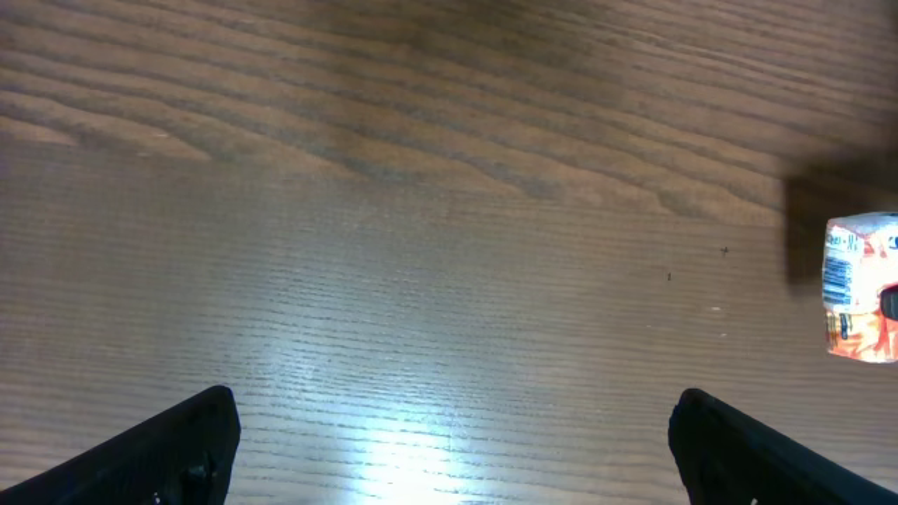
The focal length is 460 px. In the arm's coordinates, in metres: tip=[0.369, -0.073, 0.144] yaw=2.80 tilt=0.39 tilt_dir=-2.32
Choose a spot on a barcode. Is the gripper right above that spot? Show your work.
Barcode: pixel (836, 267)
Spot straight below the gripper: (405, 286)
Error right in the picture ≈ 0.218 m
Error up in the picture ≈ 0.014 m
Picture right, in the arm's axes = (cos(yaw), sin(yaw)) = (cos(2.80), sin(2.80)) = (-0.942, 0.335)
Picture up, in the arm's axes = (-sin(yaw), cos(yaw)) = (-0.335, -0.942)
Move = error right * picture right + error up * picture up = 0.218 * (-0.942, 0.335) + 0.014 * (-0.335, -0.942) = (-0.210, 0.060) m
New position = tip + move = (0.369, -0.073) + (-0.210, 0.060) = (0.159, -0.013) m
Distance to move = sqrt((-0.210)^2 + 0.060^2) = 0.218 m
Lined up (within 0.02 m)? 0.218 >= 0.02, so no
